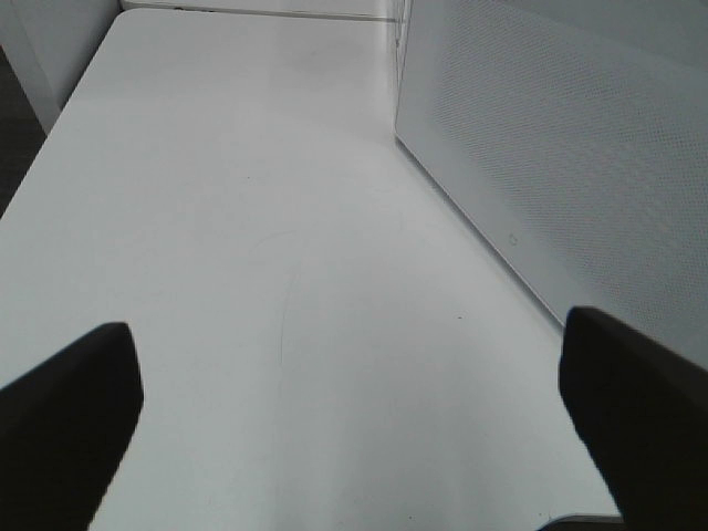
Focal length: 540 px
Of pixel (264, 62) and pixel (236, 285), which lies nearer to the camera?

pixel (236, 285)

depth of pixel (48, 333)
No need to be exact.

40 cm

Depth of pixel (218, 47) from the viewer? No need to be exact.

64 cm

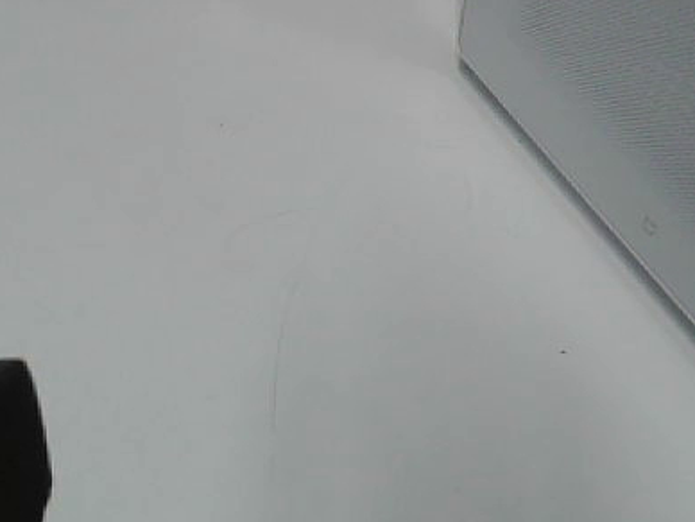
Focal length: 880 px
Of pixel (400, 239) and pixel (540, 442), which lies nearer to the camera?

pixel (540, 442)

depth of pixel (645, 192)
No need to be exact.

42 cm

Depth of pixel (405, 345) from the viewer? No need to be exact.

42 cm

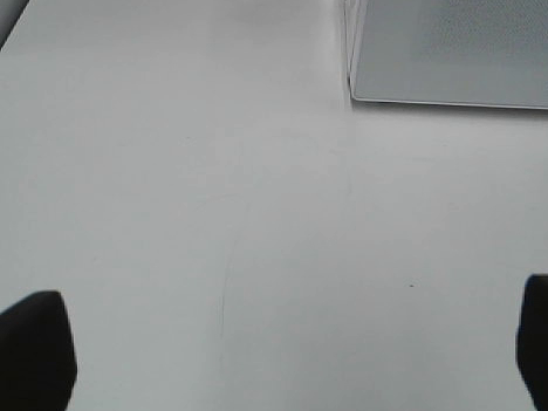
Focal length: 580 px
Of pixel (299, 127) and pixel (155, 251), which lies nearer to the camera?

pixel (155, 251)

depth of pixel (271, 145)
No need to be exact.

50 cm

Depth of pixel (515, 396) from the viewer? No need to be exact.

36 cm

